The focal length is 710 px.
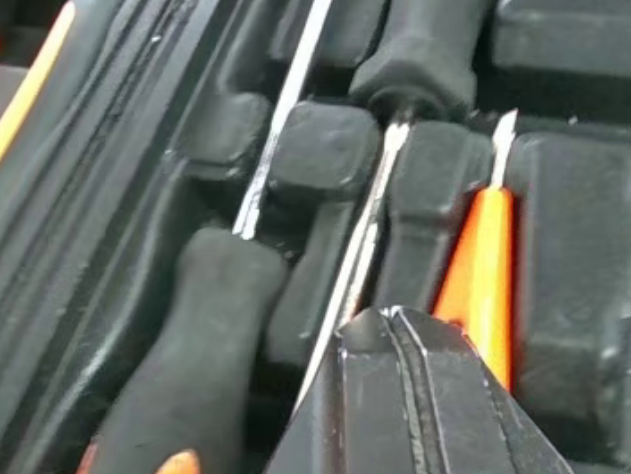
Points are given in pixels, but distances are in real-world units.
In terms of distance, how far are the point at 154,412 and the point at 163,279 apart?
2.8cm

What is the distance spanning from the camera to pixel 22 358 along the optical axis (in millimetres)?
103

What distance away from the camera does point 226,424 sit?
9.7 cm

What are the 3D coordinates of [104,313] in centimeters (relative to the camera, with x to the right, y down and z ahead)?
(-3.3, 1.2, 11.1)

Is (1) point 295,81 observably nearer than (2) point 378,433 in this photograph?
No

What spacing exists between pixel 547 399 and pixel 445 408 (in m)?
0.01

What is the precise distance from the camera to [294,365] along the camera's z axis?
10.5cm

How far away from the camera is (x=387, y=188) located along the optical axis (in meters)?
0.12

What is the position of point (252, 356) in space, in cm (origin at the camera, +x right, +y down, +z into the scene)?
(-0.9, 1.8, 10.6)

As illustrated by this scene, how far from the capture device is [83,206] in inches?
4.64

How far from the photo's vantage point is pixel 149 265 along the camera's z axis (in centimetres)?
11.7

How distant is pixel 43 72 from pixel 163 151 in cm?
3.4

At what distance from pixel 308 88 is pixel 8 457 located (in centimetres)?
8.8

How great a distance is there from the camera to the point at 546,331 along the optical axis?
96 mm

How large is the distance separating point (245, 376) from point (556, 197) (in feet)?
0.18

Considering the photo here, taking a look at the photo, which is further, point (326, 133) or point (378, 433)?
point (326, 133)

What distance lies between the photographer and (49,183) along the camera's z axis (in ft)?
0.39

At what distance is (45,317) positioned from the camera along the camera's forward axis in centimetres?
10.7

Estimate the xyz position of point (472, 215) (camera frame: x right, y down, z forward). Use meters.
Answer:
(0.026, -0.003, 0.117)

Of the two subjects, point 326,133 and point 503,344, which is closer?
point 503,344
